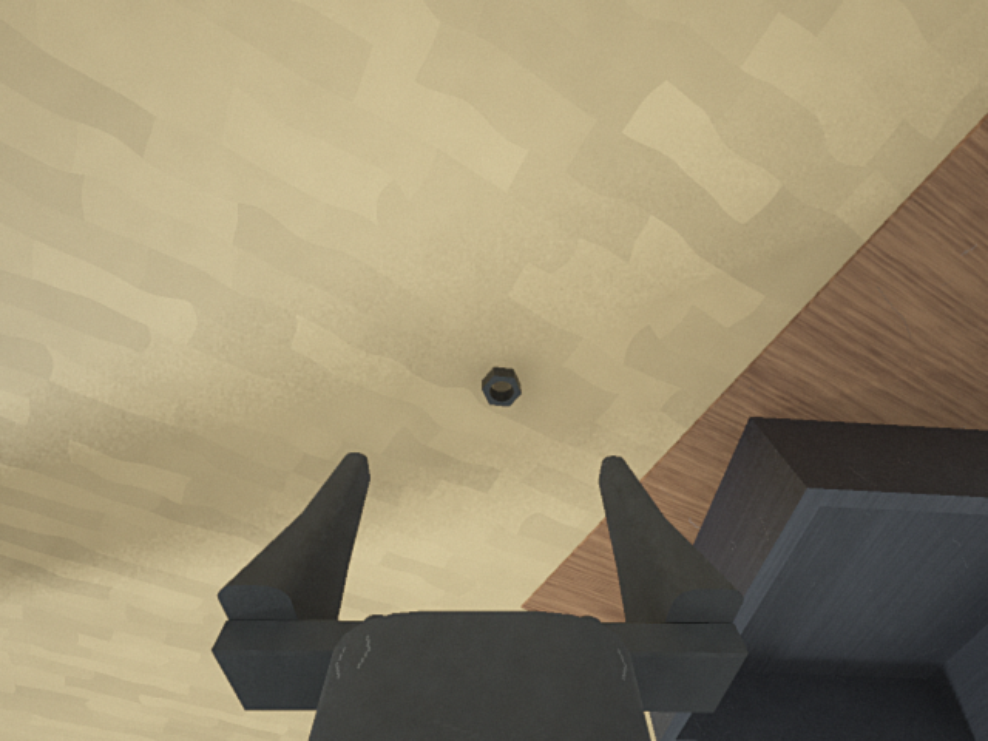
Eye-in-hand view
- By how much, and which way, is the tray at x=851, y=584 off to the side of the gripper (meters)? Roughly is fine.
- The sideways correction needed to align the end effector with the tray is 0.18 m to the right.
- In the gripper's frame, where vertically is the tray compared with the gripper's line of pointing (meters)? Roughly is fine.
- Aligning the fingers with the tray, as seen in the wrist camera, takes a vertical move of 0.11 m down.
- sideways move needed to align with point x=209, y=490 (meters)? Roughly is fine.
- The horizontal offset in the image from the tool tip to point x=209, y=490 is 0.12 m to the left.
